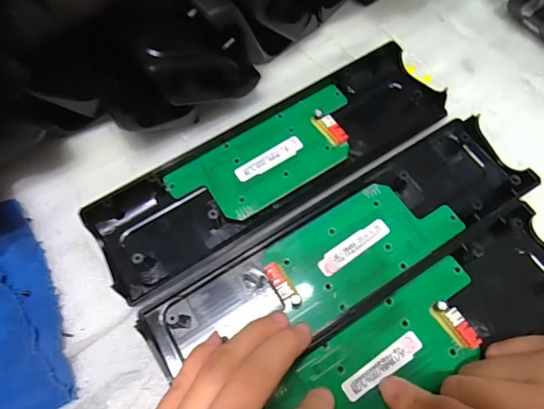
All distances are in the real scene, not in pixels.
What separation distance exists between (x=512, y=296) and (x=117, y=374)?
242 millimetres

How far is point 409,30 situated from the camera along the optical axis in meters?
0.318

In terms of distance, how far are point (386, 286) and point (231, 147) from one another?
0.436 ft

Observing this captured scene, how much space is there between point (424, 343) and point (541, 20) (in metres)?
0.258

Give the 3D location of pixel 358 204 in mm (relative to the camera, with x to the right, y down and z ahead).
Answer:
(55, 0, 251)

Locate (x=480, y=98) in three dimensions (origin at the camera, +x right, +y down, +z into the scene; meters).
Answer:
(0.152, -0.077, 0.291)

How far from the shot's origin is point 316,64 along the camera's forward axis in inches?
12.10

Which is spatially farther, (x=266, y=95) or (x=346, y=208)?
(x=266, y=95)

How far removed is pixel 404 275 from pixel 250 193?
0.348ft

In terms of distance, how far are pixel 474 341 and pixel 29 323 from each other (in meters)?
0.249

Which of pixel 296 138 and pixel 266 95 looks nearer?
pixel 296 138

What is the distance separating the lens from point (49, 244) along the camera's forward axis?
0.251 meters

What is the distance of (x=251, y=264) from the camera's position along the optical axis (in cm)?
24.3

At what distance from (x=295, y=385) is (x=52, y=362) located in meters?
0.137

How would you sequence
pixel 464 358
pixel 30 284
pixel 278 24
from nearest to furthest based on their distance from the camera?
1. pixel 464 358
2. pixel 30 284
3. pixel 278 24

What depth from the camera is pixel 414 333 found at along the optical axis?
0.218 metres

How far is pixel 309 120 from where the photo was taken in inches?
10.90

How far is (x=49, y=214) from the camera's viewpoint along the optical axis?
0.262m

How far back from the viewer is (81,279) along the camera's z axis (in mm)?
245

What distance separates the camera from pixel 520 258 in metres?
0.246

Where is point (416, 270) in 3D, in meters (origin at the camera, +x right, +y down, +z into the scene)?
(0.085, 0.039, 0.232)

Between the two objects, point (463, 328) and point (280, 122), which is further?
point (280, 122)

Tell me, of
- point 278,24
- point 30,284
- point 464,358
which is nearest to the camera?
point 464,358
